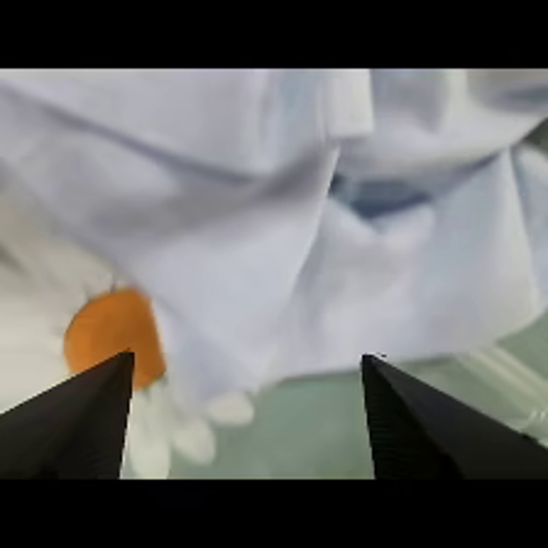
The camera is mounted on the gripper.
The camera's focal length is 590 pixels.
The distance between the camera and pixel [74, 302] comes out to 18 cm.
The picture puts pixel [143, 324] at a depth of 19 cm.
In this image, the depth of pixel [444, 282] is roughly 24 cm.
